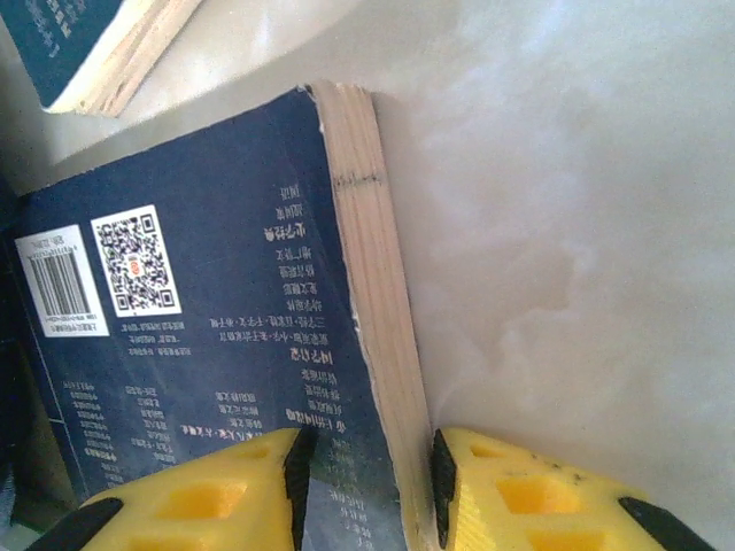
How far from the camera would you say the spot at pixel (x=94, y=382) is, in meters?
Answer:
0.124
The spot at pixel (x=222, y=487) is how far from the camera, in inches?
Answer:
2.8
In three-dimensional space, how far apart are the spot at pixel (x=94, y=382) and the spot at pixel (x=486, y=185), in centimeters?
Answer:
11.6
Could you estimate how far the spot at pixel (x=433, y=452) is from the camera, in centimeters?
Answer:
9.0
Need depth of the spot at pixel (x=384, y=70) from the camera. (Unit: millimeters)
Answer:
79
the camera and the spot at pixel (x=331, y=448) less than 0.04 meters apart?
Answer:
No.
